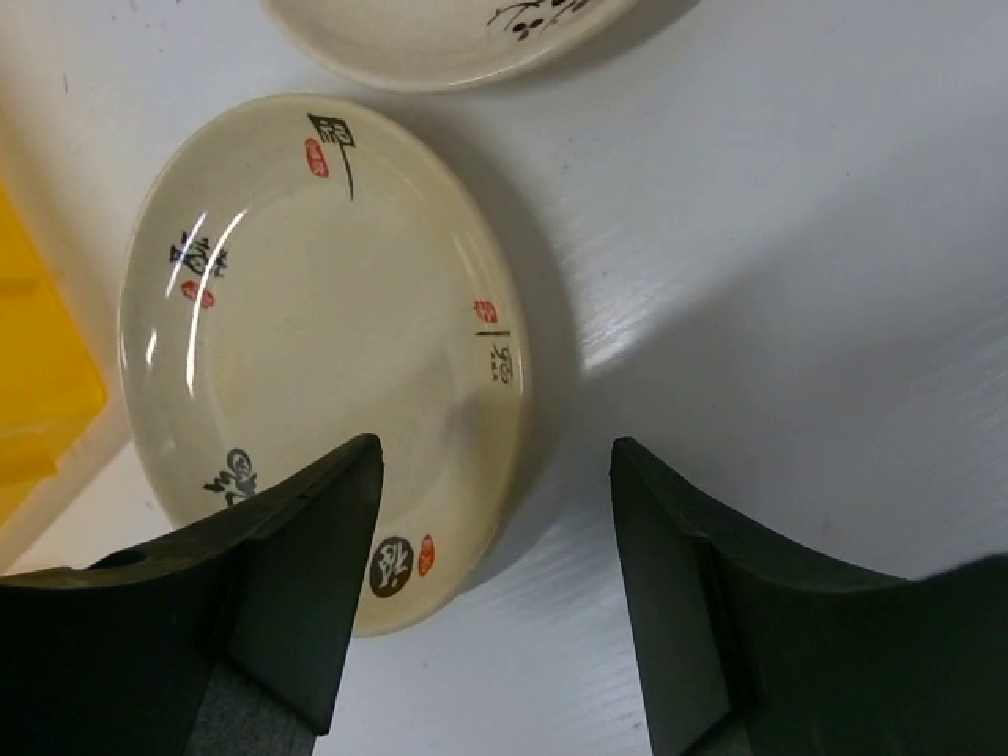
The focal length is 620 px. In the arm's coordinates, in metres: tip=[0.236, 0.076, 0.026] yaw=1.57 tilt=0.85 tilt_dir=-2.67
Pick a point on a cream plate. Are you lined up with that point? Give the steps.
Cream plate: at (315, 315)
Where the gripper would land if lowered straight down: (500, 449)
Offset right in the picture: about -0.070 m
Offset up in the picture: about 0.031 m
Picture right, in the arm's axes = (cos(yaw), sin(yaw)) = (cos(1.57), sin(1.57)) = (0.001, 1.000)
Picture up, in the arm's axes = (-sin(yaw), cos(yaw)) = (-1.000, 0.001)
Move = offset right * picture right + offset up * picture up = -0.070 * (0.001, 1.000) + 0.031 * (-1.000, 0.001) = (-0.031, -0.070) m
Goal = tip + move = (0.236, 0.076) + (-0.031, -0.070) = (0.205, 0.006) m
Distance to move = sqrt((-0.031)^2 + (-0.070)^2) = 0.077 m
Lined up (within 0.02 m)? 0.077 >= 0.02, so no
